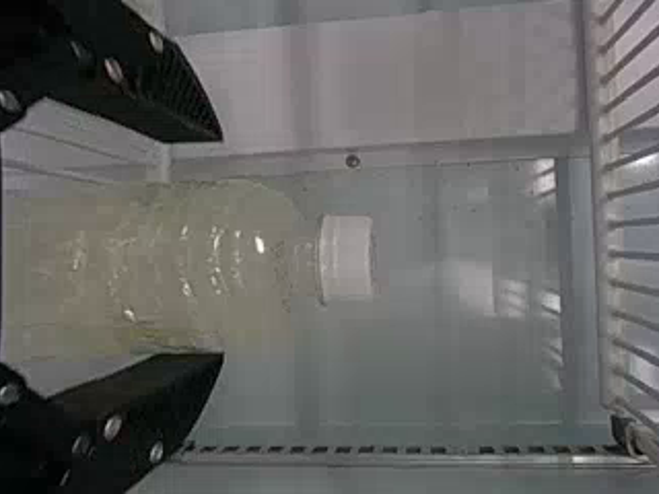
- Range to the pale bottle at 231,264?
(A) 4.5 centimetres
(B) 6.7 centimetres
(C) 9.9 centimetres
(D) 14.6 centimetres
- (D) 14.6 centimetres
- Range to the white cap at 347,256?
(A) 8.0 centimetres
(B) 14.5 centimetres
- (B) 14.5 centimetres
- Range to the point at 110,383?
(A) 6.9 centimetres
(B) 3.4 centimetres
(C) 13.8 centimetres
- (C) 13.8 centimetres
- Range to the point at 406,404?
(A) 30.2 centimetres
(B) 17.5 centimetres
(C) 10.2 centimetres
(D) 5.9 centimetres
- (A) 30.2 centimetres
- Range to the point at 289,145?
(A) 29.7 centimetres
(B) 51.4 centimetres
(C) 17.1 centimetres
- (A) 29.7 centimetres
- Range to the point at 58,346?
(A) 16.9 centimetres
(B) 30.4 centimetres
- (A) 16.9 centimetres
